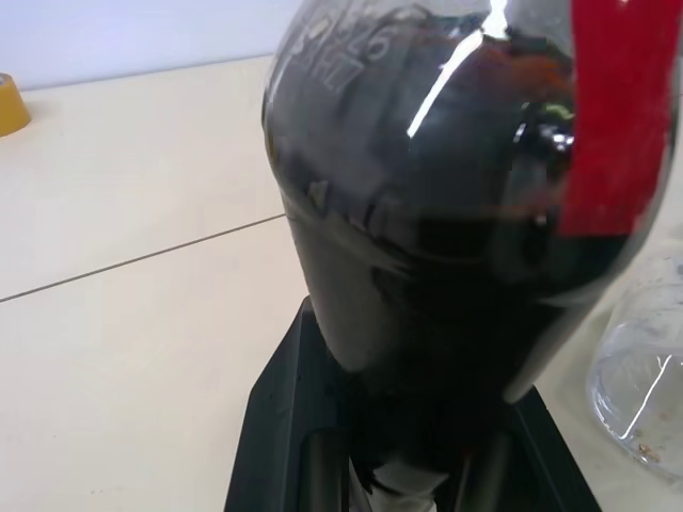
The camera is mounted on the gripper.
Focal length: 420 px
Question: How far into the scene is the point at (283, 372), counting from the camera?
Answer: I'd say 7 cm.

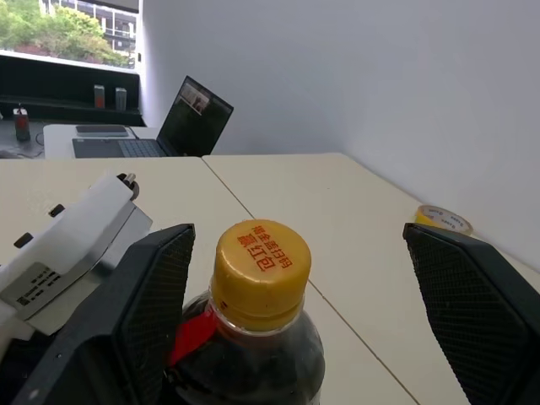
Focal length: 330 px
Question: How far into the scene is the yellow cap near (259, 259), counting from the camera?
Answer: I'd say 8 cm.

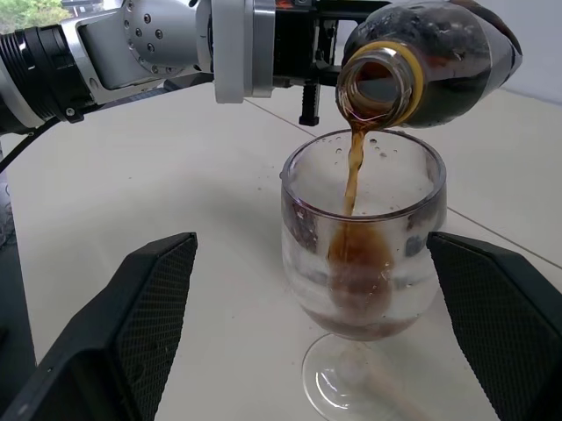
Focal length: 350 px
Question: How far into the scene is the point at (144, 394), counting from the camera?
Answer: I'd say 7 cm.

